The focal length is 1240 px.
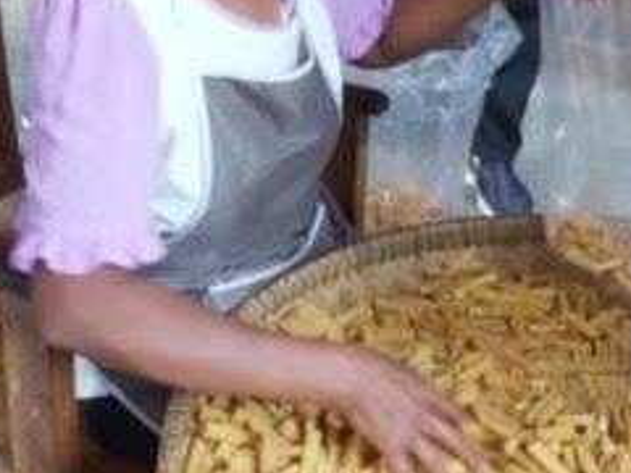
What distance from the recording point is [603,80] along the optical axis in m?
1.45

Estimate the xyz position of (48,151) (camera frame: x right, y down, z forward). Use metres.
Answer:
(-0.23, -0.07, 1.10)

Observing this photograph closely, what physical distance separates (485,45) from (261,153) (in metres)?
1.04

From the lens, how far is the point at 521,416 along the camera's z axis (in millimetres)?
1105

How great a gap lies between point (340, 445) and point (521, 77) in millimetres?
1642

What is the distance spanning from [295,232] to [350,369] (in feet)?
1.50

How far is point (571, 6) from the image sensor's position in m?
1.44

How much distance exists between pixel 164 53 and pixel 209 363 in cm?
30

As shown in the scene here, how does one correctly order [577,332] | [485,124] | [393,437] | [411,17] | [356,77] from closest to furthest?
[393,437] → [577,332] → [411,17] → [356,77] → [485,124]

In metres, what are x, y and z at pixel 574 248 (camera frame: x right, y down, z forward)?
(0.29, 0.01, 1.36)

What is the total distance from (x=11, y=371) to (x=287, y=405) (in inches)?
12.1

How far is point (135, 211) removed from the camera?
1101 mm

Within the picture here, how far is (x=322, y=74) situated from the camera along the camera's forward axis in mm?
1357

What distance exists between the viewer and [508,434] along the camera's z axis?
107cm

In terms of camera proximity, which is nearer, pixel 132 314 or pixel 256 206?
pixel 132 314

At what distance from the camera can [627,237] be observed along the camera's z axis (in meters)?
1.37

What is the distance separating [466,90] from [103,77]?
1192 mm

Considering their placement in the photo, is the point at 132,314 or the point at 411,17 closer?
the point at 132,314

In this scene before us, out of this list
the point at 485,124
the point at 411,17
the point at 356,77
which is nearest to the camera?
the point at 411,17

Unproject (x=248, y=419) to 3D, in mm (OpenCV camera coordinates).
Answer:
(-56, 156, 1073)

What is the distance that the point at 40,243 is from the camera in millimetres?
1079

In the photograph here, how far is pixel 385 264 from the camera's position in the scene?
1.33 metres

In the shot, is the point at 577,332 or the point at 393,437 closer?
the point at 393,437
